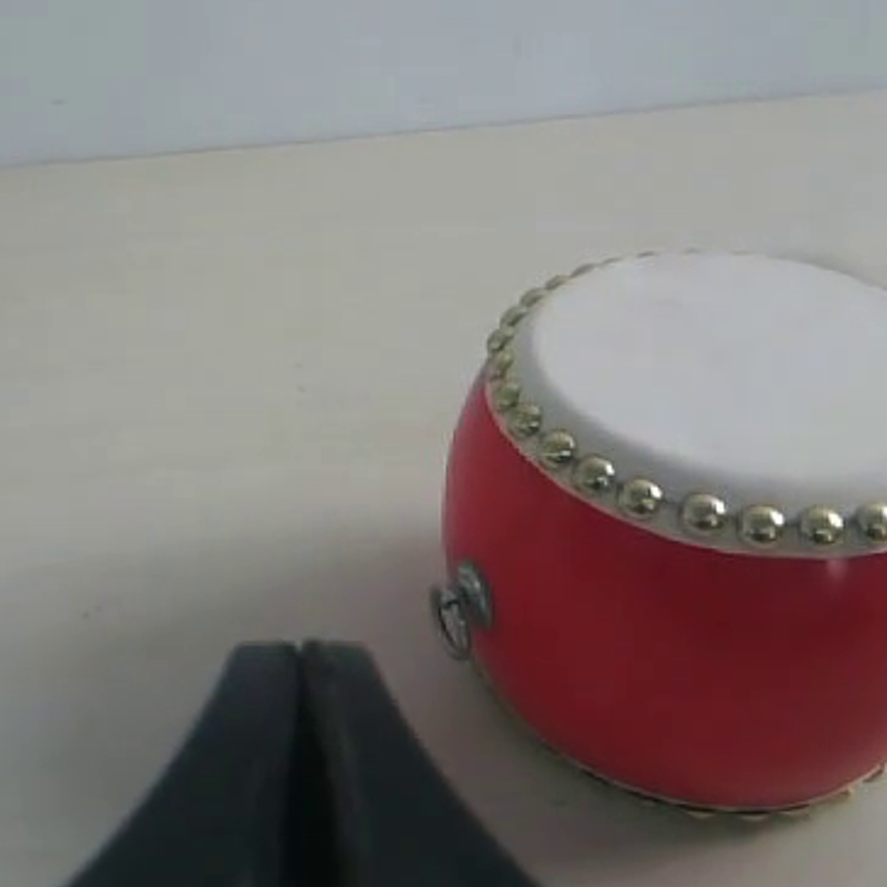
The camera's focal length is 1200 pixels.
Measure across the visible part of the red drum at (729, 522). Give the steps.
Real size ≈ 14.6 cm
Edge pixels: (686, 804), (770, 260)
Apparent size = sqrt((770 - 686)^2 + (804 - 260)^2) = 550 px
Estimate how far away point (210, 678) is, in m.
0.362
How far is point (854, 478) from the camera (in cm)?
26.1
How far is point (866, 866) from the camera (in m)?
0.305
